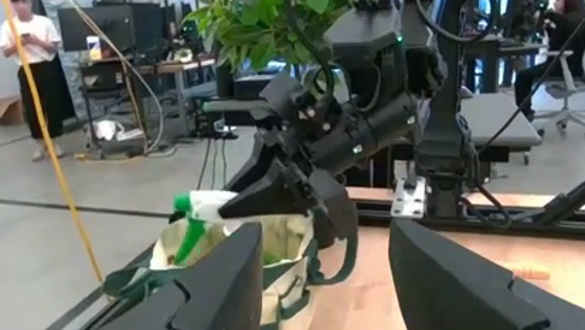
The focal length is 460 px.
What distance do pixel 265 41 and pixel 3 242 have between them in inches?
112.59

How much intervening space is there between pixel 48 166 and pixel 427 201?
14.451 feet

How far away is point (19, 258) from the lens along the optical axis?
2550mm

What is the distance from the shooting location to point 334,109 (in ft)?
1.335

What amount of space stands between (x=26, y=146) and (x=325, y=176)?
5.621 metres

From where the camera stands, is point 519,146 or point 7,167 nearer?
point 519,146

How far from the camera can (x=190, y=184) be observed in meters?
3.663

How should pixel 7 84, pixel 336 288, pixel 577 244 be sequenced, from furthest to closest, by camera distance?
pixel 7 84
pixel 577 244
pixel 336 288

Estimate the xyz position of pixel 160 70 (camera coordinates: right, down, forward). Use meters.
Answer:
(-1.367, -0.985, 4.704)

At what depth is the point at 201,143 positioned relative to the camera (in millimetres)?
4888

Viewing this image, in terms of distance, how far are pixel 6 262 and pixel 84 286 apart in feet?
2.031

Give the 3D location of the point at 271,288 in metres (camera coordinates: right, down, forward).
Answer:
(-0.017, 0.095, 0.356)

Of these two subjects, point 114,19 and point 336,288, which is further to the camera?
point 114,19

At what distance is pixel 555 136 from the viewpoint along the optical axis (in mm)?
4058

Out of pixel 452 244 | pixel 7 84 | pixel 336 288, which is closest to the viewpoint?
pixel 452 244

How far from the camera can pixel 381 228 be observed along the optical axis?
73.7cm

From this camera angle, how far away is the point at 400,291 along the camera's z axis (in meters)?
0.099

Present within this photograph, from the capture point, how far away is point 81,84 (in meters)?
4.804

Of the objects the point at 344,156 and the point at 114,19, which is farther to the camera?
the point at 114,19

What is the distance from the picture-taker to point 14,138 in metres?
5.502

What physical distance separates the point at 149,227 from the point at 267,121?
104.07 inches

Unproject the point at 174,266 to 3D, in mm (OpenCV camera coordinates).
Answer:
(-104, 90, 404)

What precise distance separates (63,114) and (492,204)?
5.198 m
